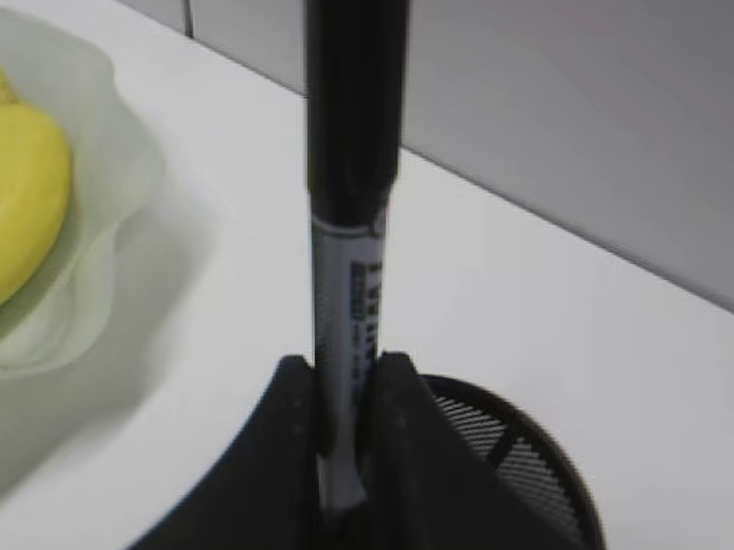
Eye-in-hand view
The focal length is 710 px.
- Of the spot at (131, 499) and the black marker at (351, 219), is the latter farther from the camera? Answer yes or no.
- no
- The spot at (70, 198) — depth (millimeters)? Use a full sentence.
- Measured from the camera, the spot at (70, 198) is 315 mm away.
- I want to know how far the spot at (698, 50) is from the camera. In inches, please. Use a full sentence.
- From the lens, the spot at (698, 50) is about 10.3 in away.
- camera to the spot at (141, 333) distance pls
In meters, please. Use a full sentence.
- The camera is separated from the spot at (141, 333) by 0.283 m.
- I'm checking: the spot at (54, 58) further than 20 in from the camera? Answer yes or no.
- no
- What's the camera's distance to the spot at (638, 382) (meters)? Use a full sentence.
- The spot at (638, 382) lies at roughly 0.298 m from the camera.
